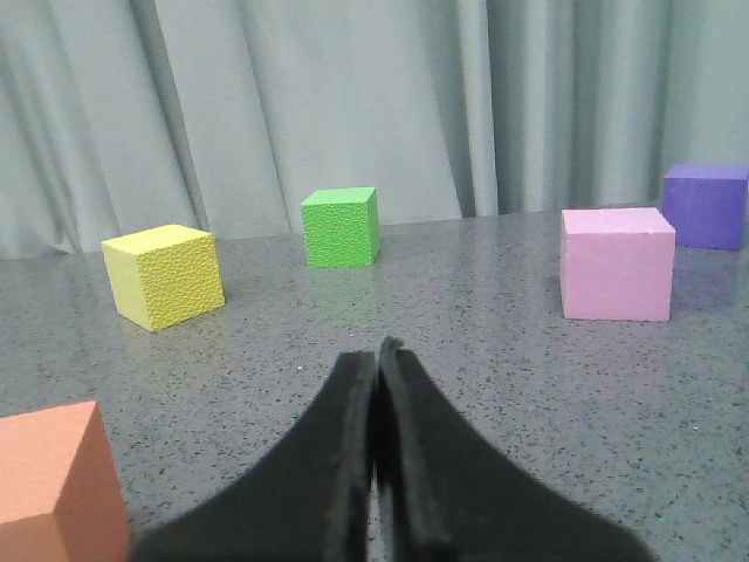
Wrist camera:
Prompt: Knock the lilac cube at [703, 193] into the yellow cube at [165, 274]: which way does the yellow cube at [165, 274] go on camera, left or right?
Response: Left.

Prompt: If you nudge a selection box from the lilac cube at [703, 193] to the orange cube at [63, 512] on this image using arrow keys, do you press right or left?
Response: Left.

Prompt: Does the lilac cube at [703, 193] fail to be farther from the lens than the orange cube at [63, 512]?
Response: No.

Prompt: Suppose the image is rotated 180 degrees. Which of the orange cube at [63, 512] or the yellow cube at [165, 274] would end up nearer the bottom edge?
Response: The yellow cube.

